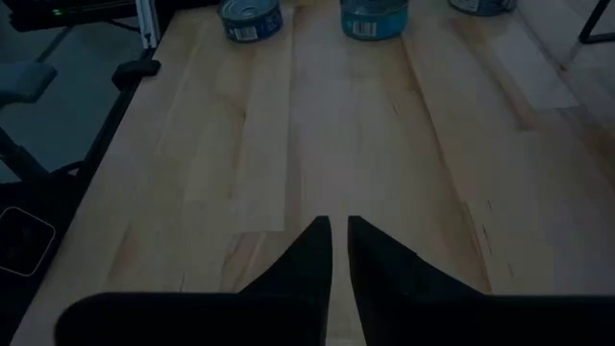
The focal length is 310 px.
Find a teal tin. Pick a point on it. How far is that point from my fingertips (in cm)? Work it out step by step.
Where the fingertips would meet: at (340, 227), depth: about 10.9 cm
Teal tin: at (375, 19), depth: about 36.6 cm
Forward = object depth - fingertip depth = 36.6 - 10.9 = 25.7 cm
Right of the fingertips: about 6.6 cm
Down from the fingertips: about -20.1 cm
Total distance = sqrt(forward^2 + right^2 + down^2) = sqrt(25.7^2 + 6.6^2 + (-20.1)^2) = 33.3 cm
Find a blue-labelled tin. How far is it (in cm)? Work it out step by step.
Location: (251, 17)
Opposite edges: (222, 21), (282, 21)
Apparent size = 282 - 222 = 60 px
Actual size: about 7.9 cm
Depth = focal length * actual size / apparent size = 310 * 7.9 / 60 = 40.8 cm
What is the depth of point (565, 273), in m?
0.201
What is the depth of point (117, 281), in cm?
23.6
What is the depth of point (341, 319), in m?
0.202
